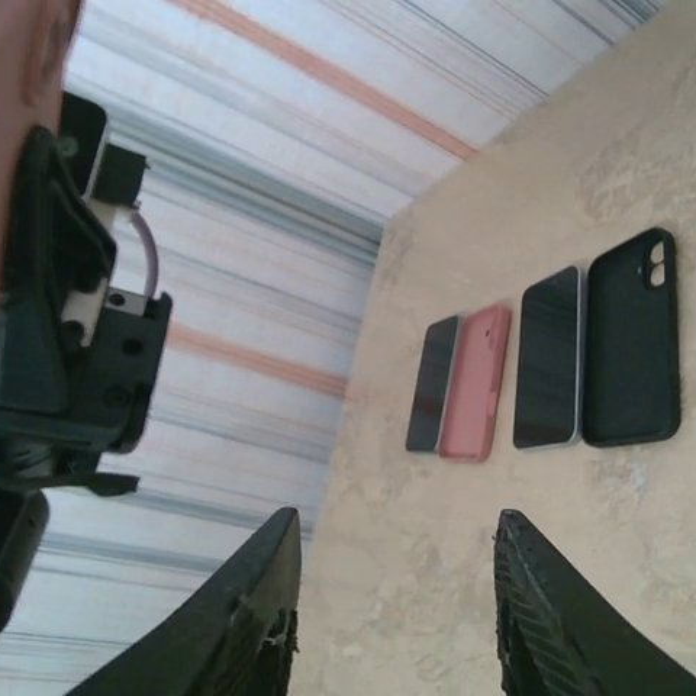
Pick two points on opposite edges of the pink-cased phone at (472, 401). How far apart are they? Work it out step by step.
True size ~ 15.2 cm
Endpoints: (462, 460), (490, 306)
Size in the image = sqrt((490 - 462)**2 + (460 - 306)**2) = 157 px
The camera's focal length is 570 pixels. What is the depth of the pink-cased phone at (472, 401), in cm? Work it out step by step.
Distance from the camera = focal length * true size / size in the image = 570 * 15.2 / 157 = 55.2 cm
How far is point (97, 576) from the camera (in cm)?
72.7
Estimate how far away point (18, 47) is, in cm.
11.6
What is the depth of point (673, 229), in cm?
39.5
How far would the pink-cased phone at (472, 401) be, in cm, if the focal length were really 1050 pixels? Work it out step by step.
Distance from the camera = focal length * true size / size in the image = 1050 * 15.2 / 157 = 101.7 cm
